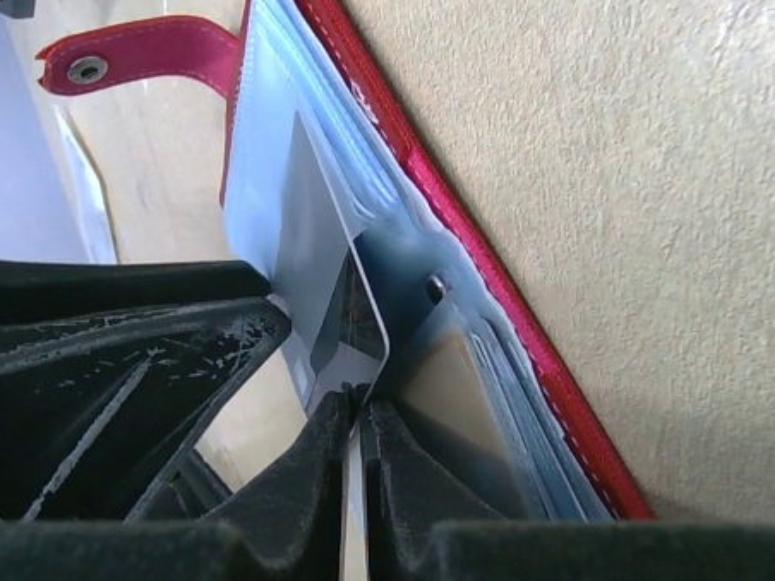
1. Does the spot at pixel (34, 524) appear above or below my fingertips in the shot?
below
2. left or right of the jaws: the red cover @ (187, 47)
left
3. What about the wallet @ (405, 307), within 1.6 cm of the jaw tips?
no
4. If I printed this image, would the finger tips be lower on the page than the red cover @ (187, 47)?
yes
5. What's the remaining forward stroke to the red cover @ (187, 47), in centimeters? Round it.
approximately 8 cm
